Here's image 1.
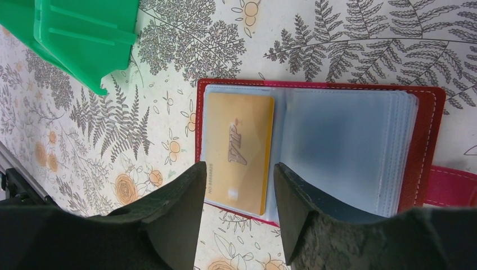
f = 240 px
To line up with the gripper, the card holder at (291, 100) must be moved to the left in this image.
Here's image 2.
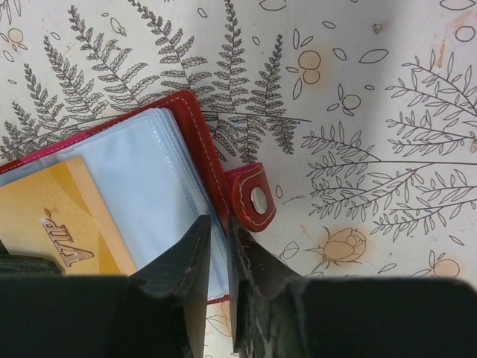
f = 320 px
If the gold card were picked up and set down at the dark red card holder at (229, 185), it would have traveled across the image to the right.
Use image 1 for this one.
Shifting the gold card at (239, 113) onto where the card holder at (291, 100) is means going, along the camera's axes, 3 cm to the right, 1 cm up and 2 cm back.
